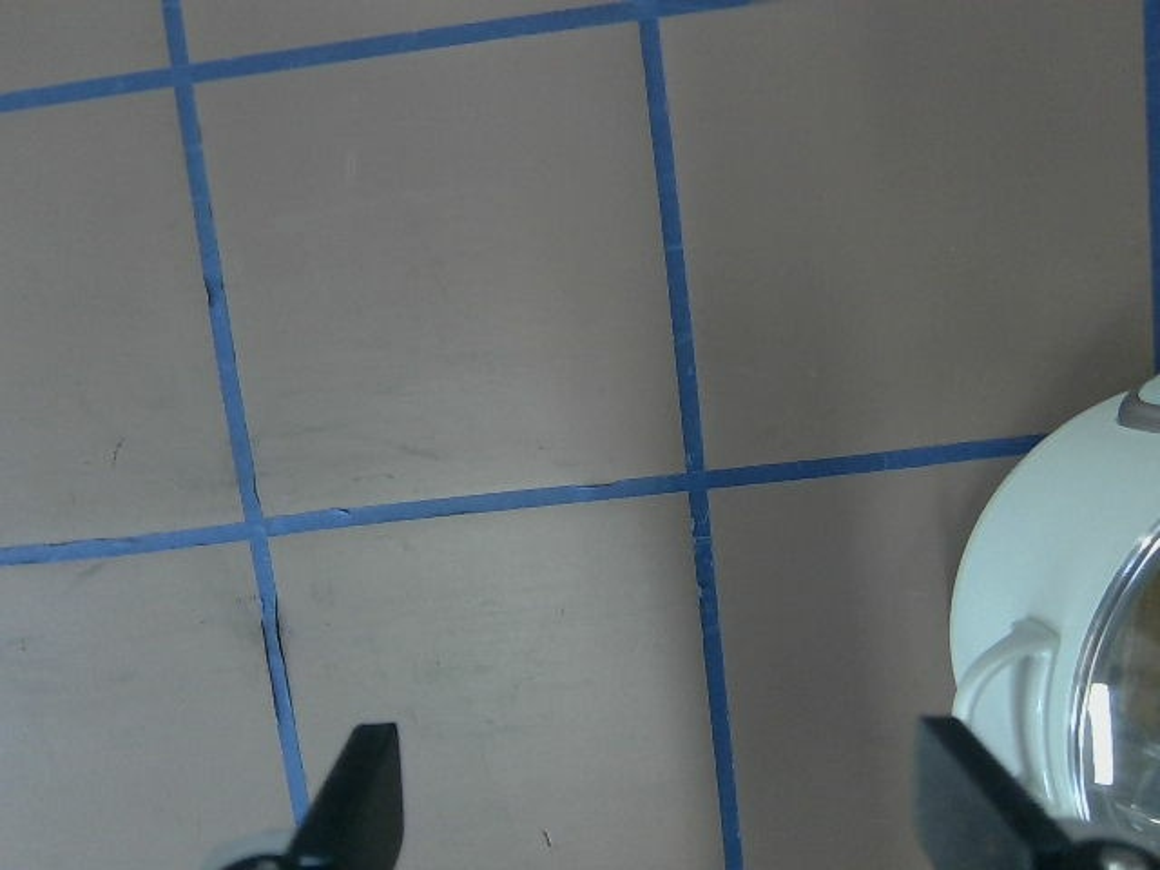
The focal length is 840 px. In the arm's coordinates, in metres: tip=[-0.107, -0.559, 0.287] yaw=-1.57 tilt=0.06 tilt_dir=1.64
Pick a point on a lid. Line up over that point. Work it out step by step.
Lid: pixel (1133, 787)
Where the gripper would land: (640, 488)
Offset right in the picture ≈ 0.214 m
Offset up in the picture ≈ -0.120 m
Picture right, in the arm's axes = (cos(yaw), sin(yaw)) = (cos(-1.57), sin(-1.57)) = (0.001, -1.000)
Picture up, in the arm's axes = (-sin(yaw), cos(yaw)) = (1.000, 0.001)
Move = offset right × picture right + offset up × picture up = 0.214 × (0.001, -1.000) + (-0.120) × (1.000, 0.001) = (-0.120, -0.214) m
Target = tip + move = (-0.107, -0.559) + (-0.120, -0.214) = (-0.227, -0.773) m
Length of the move = √((-0.120)² + (-0.214)²) = 0.245 m
Already lined up (within 0.02 m)? 0.245 ≥ 0.02, so no
